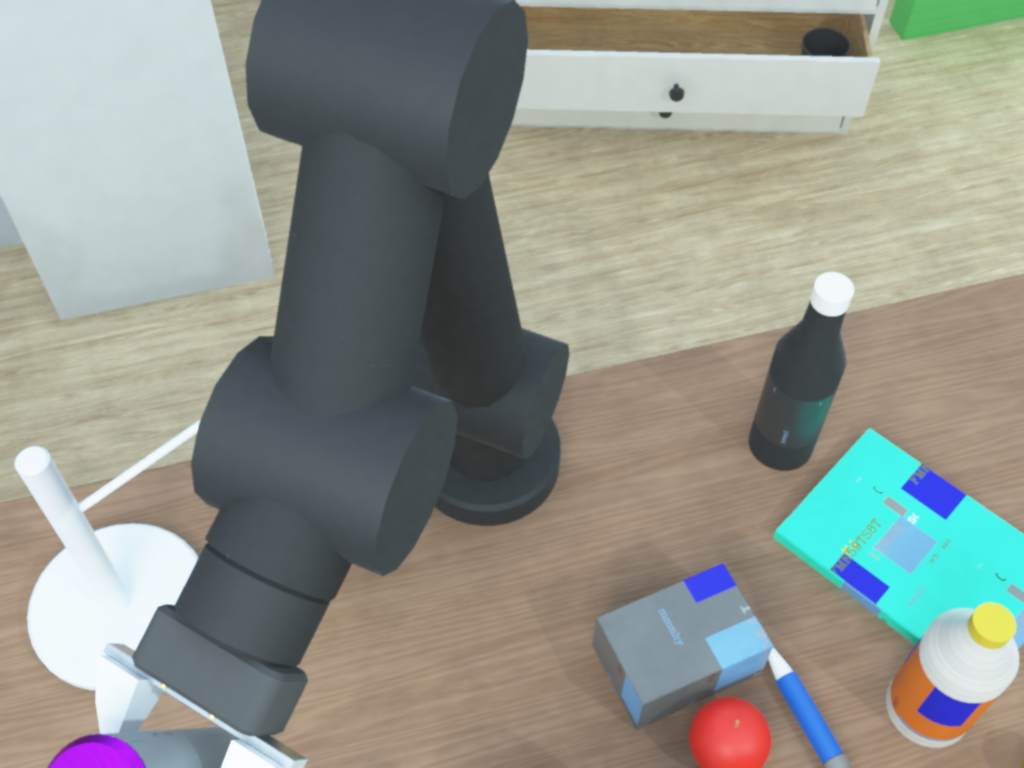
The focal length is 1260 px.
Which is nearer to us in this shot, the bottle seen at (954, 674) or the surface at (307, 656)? the bottle seen at (954, 674)
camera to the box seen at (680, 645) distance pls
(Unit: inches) approximately 39.1 in
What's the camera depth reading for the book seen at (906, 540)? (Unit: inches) approximately 43.2 in
